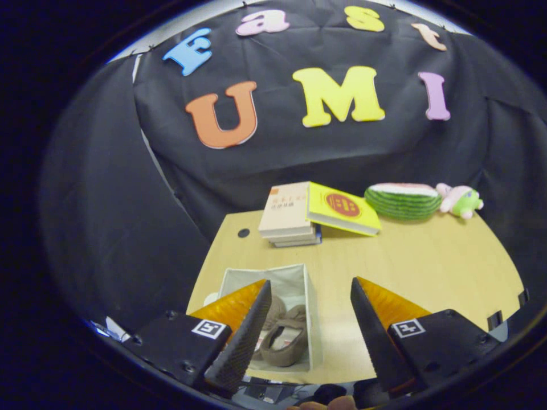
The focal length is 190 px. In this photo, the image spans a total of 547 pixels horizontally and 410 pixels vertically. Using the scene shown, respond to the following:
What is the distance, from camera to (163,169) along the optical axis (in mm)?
926

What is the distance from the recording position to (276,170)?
833mm

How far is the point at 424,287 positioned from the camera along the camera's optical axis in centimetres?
32.9

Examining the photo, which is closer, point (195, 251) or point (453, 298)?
point (453, 298)

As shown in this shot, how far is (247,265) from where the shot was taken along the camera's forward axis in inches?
23.99

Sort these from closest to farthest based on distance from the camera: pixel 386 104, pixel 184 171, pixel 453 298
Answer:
pixel 453 298
pixel 386 104
pixel 184 171

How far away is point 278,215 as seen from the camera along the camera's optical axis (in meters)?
0.622

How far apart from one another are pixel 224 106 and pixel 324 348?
3.277 ft

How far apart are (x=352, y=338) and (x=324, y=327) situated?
0.259 ft

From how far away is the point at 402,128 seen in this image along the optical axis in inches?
23.97

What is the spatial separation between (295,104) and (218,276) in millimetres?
788

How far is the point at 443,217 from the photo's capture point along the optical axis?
1.698 feet

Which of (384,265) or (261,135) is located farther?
(261,135)

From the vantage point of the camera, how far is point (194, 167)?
0.878 meters

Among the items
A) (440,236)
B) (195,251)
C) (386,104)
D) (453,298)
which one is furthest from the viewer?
(195,251)

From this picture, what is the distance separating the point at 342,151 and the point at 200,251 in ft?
3.465

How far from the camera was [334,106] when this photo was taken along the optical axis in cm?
62.3

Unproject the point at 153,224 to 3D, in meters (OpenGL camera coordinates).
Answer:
(-0.658, -0.105, -0.854)

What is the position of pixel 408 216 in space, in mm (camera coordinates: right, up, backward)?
(460, -41, -523)

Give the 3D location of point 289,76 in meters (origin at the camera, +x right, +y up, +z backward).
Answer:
(0.027, 0.587, -0.570)

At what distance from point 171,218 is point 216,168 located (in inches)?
17.02

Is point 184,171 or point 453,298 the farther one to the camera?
point 184,171

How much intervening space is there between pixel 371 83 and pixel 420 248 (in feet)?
2.466
